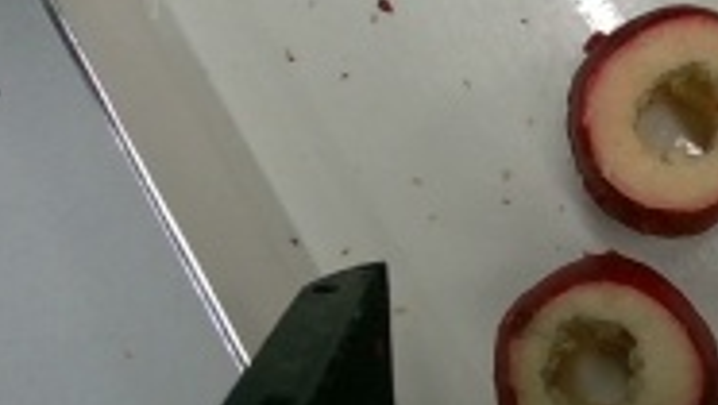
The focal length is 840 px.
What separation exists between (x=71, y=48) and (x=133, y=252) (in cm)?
3.5

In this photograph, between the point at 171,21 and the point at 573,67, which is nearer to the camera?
the point at 573,67

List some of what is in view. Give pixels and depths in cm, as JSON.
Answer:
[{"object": "cored fruit", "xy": [604, 368], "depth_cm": 10.8}]

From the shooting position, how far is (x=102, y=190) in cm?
15.9

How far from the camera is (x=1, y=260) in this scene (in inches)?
6.41

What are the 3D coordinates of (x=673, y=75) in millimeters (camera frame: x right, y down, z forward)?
(42, -17, 109)

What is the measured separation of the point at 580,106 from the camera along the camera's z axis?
11.0 cm

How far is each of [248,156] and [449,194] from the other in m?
0.04

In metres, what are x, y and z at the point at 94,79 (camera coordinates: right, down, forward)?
(-0.039, -0.019, 0.141)

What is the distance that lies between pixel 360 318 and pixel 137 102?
0.236 ft

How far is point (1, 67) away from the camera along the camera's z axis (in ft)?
0.56

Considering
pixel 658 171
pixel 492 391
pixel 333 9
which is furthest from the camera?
pixel 333 9

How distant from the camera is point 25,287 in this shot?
0.16 metres

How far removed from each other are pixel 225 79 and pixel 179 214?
0.03m

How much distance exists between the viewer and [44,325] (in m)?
0.16

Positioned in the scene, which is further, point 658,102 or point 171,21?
point 171,21

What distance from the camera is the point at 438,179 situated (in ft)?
0.44

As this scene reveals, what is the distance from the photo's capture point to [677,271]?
119mm
